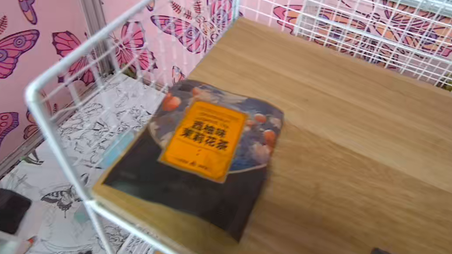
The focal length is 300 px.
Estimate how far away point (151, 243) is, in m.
0.150
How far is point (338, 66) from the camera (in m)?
0.241
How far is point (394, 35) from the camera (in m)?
0.471
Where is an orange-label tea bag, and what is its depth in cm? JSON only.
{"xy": [199, 152], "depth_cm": 16.4}
